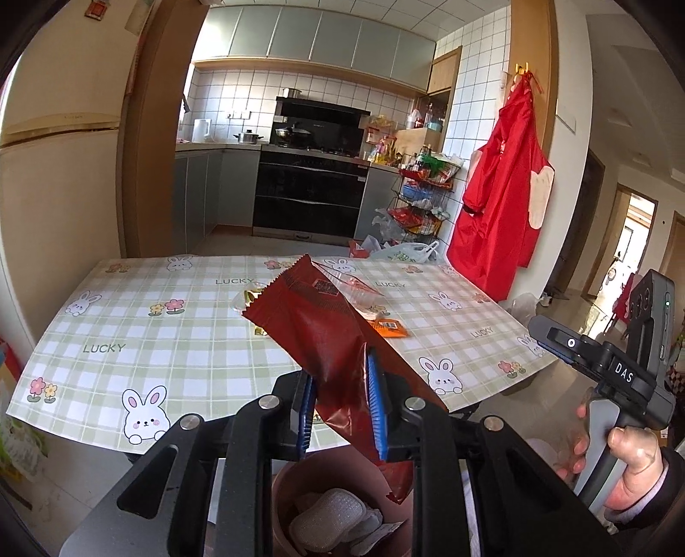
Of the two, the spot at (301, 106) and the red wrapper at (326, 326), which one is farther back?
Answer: spot at (301, 106)
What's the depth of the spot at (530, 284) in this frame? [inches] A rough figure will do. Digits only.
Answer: 43
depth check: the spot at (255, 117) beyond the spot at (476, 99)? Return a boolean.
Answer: true
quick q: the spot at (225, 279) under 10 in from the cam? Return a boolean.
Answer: false
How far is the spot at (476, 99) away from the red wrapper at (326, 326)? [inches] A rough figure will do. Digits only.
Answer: 78
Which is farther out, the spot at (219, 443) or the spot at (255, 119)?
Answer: spot at (255, 119)
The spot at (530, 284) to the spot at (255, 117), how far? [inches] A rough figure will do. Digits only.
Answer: 107
